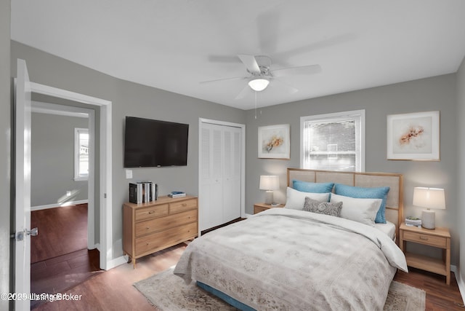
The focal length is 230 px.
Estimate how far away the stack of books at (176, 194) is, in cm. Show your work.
Opposite edges: (168, 194), (186, 194)
Physical span ≈ 28.9 cm
Apparent span = 186 − 168 = 18 px
Depth = focal length × physical span / apparent span = 230 × 28.9 / 18 = 369.3 cm
